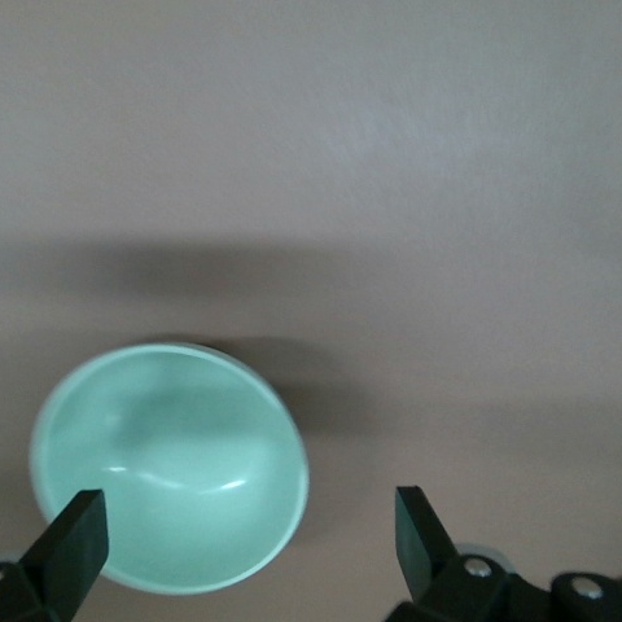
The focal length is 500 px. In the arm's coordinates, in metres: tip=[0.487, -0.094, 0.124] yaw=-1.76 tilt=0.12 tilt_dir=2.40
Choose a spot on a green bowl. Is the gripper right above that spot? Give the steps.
Green bowl: at (188, 443)
Where the gripper would land: (273, 393)
Gap right in the image ≈ -0.053 m
Gap up in the image ≈ -0.044 m
Image right, in the arm's axes = (cos(yaw), sin(yaw)) = (cos(-1.76), sin(-1.76)) = (-0.188, -0.982)
Image up, in the arm's axes = (-sin(yaw), cos(yaw)) = (0.982, -0.188)
Move = gap right × image right + gap up × image up = -0.053 × (-0.188, -0.982) + (-0.044) × (0.982, -0.188) = (-0.033, 0.060) m
Target = tip + move = (0.487, -0.094) + (-0.033, 0.060) = (0.454, -0.034) m
Distance to move = √((-0.033)² + 0.060²) = 0.068 m
Lined up (within 0.02 m)? 0.068 ≥ 0.02, so no
